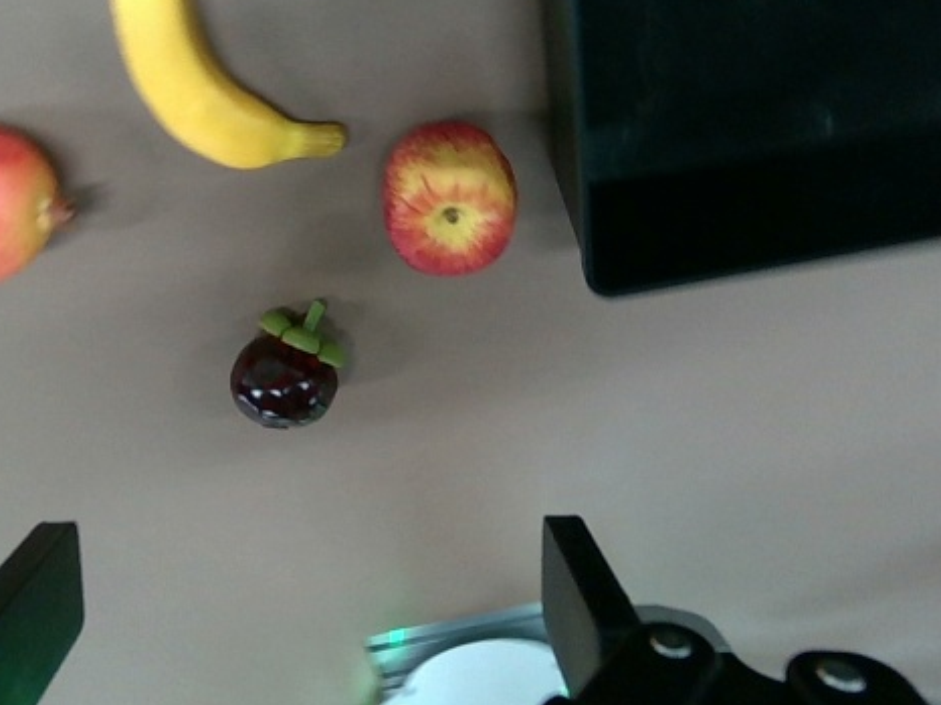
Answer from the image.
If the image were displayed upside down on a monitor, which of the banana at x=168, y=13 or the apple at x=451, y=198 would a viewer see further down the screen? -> the banana
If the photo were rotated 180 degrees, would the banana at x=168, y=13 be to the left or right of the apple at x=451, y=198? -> right
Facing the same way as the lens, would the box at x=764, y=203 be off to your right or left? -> right
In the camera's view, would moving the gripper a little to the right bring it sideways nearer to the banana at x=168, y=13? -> no
